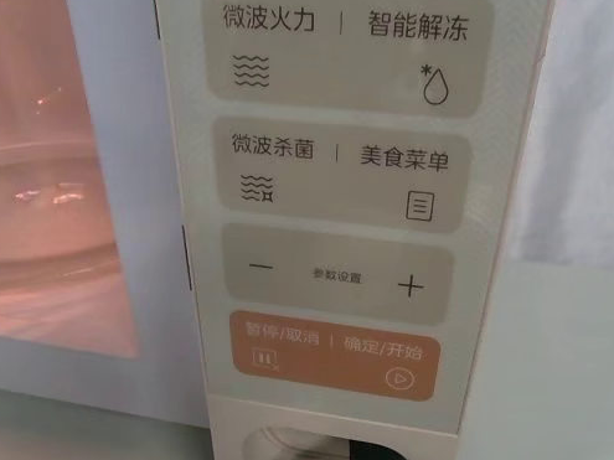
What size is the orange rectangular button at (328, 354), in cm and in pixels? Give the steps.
Actual span ≈ 5.9 cm
Opposite edges: (232, 341), (436, 370)
Span in the image = √((436 - 232)² + (370 - 341)²) = 206 px
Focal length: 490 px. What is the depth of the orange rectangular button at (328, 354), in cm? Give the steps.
Distance = focal length · actual span / span in the image = 490 · 5.9 / 206 = 14.0 cm
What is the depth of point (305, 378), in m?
0.143
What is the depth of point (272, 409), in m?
0.152
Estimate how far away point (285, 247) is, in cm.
12.3
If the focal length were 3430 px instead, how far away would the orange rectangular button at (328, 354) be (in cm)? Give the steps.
Distance = focal length · actual span / span in the image = 3430 · 5.9 / 206 = 98.2 cm
